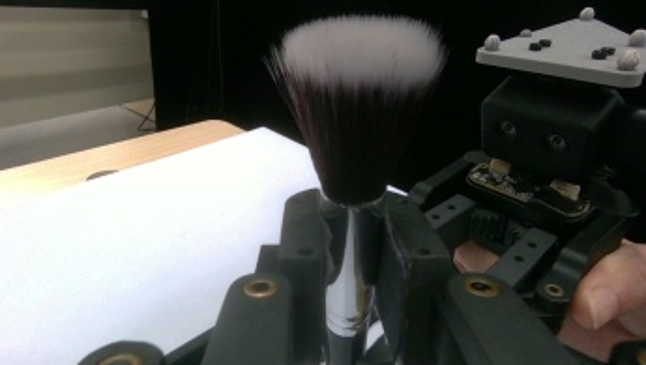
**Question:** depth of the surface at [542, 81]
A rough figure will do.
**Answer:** 16 cm

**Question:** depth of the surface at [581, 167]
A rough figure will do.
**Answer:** 15 cm

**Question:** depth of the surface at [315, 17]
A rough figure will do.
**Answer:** 115 cm

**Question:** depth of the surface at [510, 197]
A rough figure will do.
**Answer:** 17 cm

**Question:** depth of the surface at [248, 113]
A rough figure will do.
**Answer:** 145 cm

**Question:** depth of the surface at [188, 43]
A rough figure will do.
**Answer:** 133 cm

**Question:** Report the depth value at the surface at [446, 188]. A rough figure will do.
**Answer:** 19 cm

